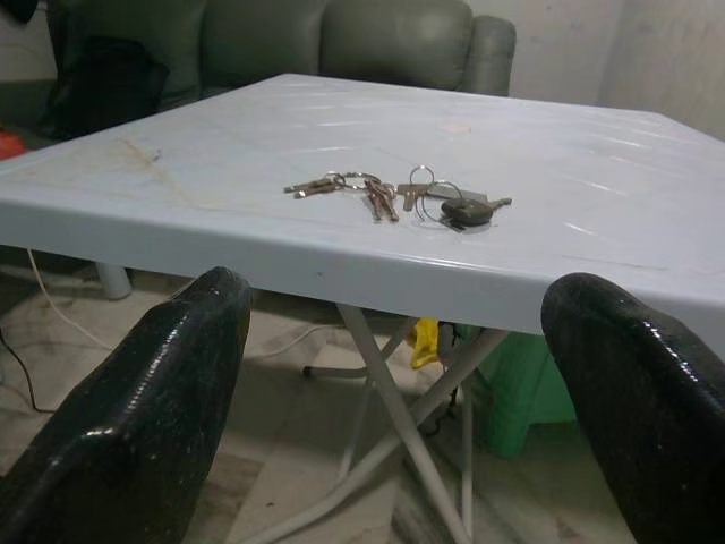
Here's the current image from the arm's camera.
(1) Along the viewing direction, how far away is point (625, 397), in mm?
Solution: about 72 millimeters
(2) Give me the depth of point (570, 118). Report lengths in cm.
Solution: about 75.3 centimeters
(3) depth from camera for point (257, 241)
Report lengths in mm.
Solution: about 311 millimeters
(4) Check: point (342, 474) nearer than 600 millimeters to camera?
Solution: no
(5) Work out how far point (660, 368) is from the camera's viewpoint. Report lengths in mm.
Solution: about 66 millimeters
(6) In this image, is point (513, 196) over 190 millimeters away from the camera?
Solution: yes
